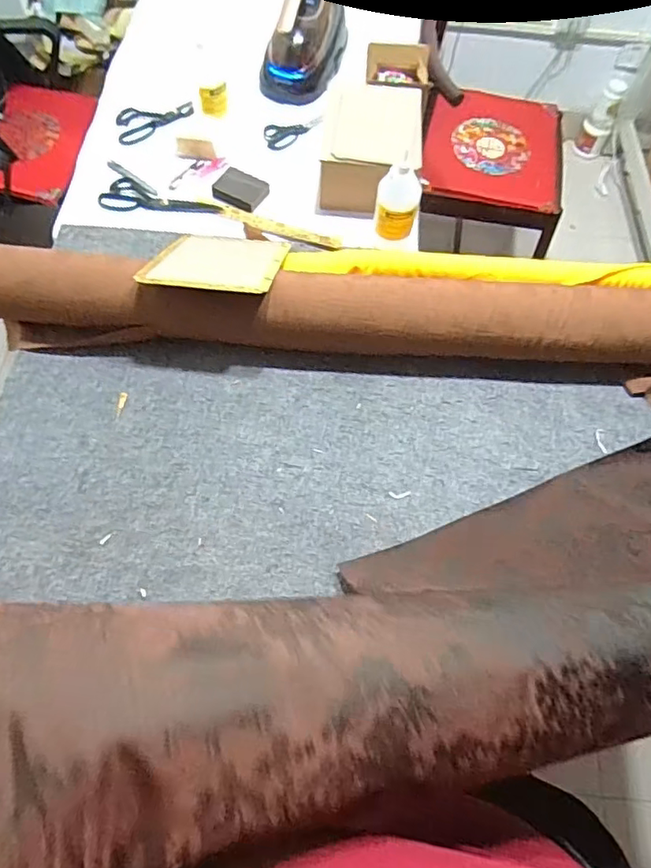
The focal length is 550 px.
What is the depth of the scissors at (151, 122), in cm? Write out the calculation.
Edge pixels: (116, 125), (194, 112)
Physical size across the line of sight ≈ 17.1 cm
Apparent size = sqrt((194 - 116)^2 + (125 - 112)^2) = 79 px
Distance = focal length * physical size / apparent size = 550 * 17.1 / 79 = 119.1 cm
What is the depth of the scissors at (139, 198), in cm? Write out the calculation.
Edge pixels: (99, 203), (217, 205)
Physical size across the line of sight ≈ 23.9 cm
Apparent size = sqrt((217 - 99)^2 + (205 - 203)^2) = 118 px
Distance = focal length * physical size / apparent size = 550 * 23.9 / 118 = 111.4 cm
